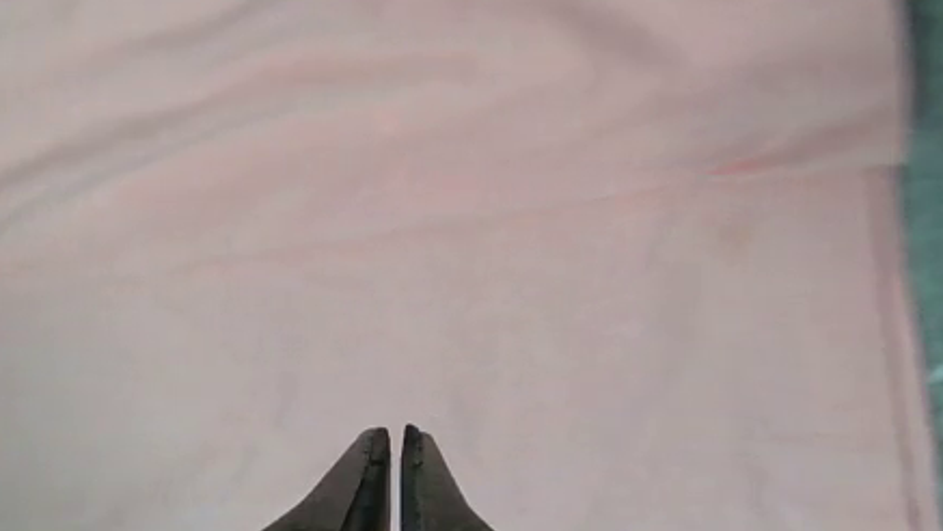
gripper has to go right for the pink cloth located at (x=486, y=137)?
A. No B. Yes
B
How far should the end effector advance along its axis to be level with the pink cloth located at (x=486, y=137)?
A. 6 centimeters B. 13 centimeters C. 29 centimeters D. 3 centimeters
B
